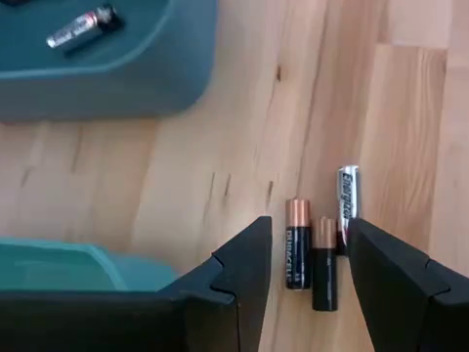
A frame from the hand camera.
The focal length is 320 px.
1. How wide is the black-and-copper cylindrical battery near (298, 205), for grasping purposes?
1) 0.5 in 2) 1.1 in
1)
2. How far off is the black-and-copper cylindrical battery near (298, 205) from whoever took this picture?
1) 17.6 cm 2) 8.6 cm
1)
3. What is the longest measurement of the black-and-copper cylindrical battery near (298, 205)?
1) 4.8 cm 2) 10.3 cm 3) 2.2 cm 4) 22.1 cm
1)
